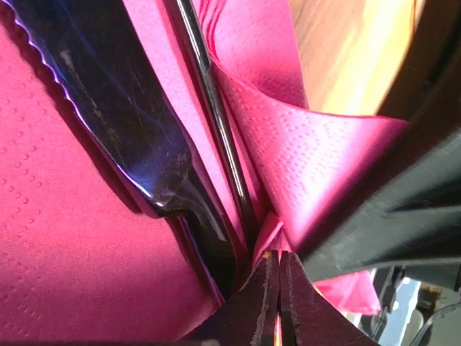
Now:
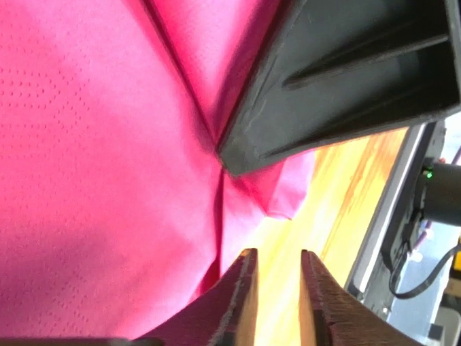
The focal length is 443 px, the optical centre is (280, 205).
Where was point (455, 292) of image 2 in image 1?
hidden
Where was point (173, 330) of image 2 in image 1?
on the gripper
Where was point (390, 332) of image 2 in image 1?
on the gripper
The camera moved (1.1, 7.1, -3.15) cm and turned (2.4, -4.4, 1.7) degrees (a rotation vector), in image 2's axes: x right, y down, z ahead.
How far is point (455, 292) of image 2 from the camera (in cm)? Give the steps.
Same point in image 1: hidden, so can't triangulate
Depth ≈ 424.9 cm
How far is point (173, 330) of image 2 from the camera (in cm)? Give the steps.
Same point in image 1: it moves with the camera, so can't triangulate
Depth ≈ 8.1 cm
